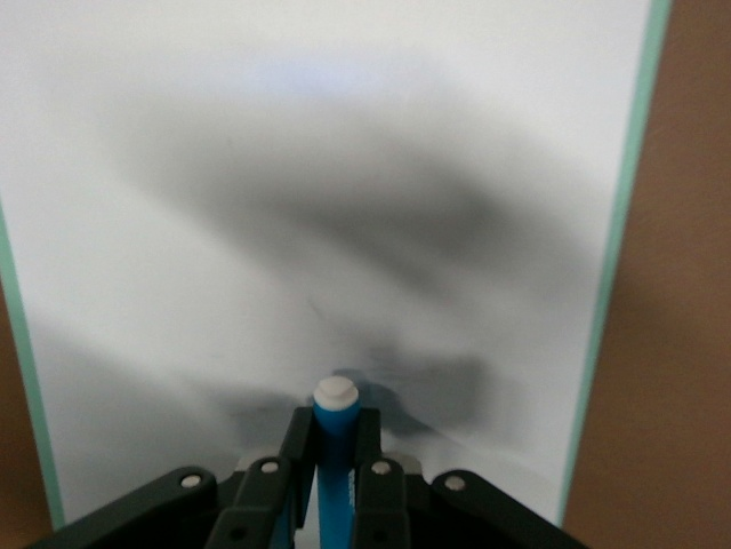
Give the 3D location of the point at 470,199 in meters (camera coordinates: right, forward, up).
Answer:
(0.033, 0.144, 0.025)

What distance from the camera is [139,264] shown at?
6.34 inches

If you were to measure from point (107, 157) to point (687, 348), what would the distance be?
0.696ft

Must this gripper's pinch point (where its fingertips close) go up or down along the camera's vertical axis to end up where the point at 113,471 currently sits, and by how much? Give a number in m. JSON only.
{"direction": "down", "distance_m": 0.024}

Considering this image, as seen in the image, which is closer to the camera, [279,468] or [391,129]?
[279,468]

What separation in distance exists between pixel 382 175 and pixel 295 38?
0.163 ft

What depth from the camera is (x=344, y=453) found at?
148mm

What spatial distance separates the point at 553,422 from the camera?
0.538 feet

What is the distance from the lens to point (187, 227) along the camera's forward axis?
0.510ft

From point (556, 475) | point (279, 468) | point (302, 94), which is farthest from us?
point (556, 475)

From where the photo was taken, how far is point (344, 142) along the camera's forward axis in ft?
0.47

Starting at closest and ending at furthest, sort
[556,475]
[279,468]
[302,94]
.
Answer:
[279,468] < [302,94] < [556,475]

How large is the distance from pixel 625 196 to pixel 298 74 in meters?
0.11

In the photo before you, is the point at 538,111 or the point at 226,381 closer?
the point at 538,111

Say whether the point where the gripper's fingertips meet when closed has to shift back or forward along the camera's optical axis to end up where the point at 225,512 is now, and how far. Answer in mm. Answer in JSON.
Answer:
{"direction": "back", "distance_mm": 70}

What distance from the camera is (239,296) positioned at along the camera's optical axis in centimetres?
16.1

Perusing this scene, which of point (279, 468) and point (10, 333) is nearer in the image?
point (279, 468)

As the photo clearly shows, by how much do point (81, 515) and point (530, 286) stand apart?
217mm

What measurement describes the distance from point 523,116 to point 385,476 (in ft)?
0.37

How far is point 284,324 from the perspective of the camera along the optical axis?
162 mm

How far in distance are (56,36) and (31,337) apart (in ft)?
0.37

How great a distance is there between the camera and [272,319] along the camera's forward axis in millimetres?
162

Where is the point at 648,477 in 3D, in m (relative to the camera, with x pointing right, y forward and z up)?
(0.108, 0.168, -0.077)

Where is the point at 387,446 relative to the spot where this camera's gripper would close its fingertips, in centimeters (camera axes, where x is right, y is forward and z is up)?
(1.8, 0.9, -0.7)

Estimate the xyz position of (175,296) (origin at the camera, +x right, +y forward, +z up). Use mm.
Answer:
(-71, 163, -8)

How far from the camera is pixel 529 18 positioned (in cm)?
12.9

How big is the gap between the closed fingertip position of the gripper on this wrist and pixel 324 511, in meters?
0.03
